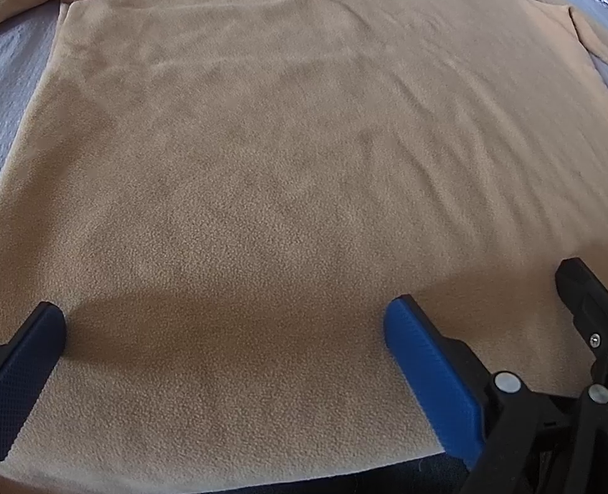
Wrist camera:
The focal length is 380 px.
Operator: Quick one: depth of the surface at (471, 161)? (Unit: cm)
Robot: Approximately 15.9 cm.
Operator: If I drew a straight line from the surface at (490, 41) to the surface at (341, 290), how long would it be? (Unit: cm)
Robot: Approximately 21.5 cm.
Operator: What's the range from the camera to the surface at (490, 41)? (Unit: cm)
Robot: Approximately 21.8 cm.
Operator: Which one is more in the foreground, the surface at (341, 290) or the surface at (384, 183)?
Robot: The surface at (341, 290).
Operator: Please estimate how far the surface at (471, 161) lies from the surface at (17, 166). (Unit: cm)
Robot: Approximately 18.9 cm.
Operator: How far back from the lens is the surface at (470, 369)? (Unit: cm)
Robot: Approximately 8.3 cm.
